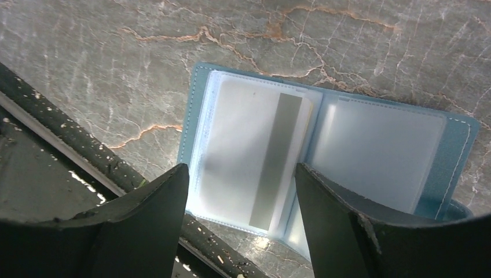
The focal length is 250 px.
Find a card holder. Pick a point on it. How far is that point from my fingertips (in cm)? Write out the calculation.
Where the fingertips would meet: at (242, 168), depth ≈ 14.9 cm
Card holder: at (266, 123), depth ≈ 15.4 cm
Forward = object depth − fingertip depth = 15.4 − 14.9 = 0.5 cm
Right of the fingertips ≈ 1.5 cm
Down from the fingertips ≈ -2.8 cm
Straight-line distance = √(forward² + right² + down²) = √(0.5² + 1.5² + (-2.8)²) = 3.2 cm
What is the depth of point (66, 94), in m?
0.19
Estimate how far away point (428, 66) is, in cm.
13.8
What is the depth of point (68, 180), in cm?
19.9
